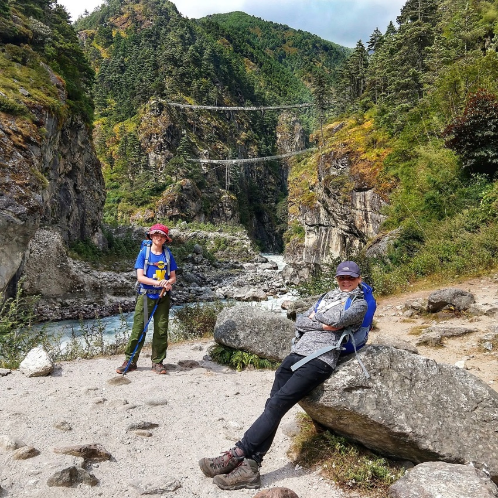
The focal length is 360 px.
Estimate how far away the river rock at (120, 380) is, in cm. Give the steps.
Edges: (106, 383), (130, 380)
Real size ≈ 32.5 cm
Size in pixels = sqrt((130 - 106)^2 + (383 - 380)^2) = 24 px
Depth = focal length * real size / size in pixels = 360 * 32.5 / 24 = 487.5 cm
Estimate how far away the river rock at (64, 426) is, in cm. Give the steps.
Edges: (54, 427), (71, 424)
Real size ≈ 16.6 cm
Size in pixels = sqrt((71 - 54)^2 + (427 - 424)^2) = 17 px
Depth = focal length * real size / size in pixels = 360 * 16.6 / 17 = 351.5 cm
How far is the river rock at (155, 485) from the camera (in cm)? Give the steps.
Edges: (129, 485), (179, 482)
Real size ≈ 38.9 cm
Size in pixels = sqrt((179 - 129)^2 + (485 - 482)^2) = 50 px
Depth = focal length * real size / size in pixels = 360 * 38.9 / 50 = 280.1 cm
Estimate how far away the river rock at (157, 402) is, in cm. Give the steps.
Edges: (144, 401), (167, 401)
Real size ≈ 27.9 cm
Size in pixels = 167 - 144 = 23 px
Depth = focal length * real size / size in pixels = 360 * 27.9 / 23 = 436.7 cm
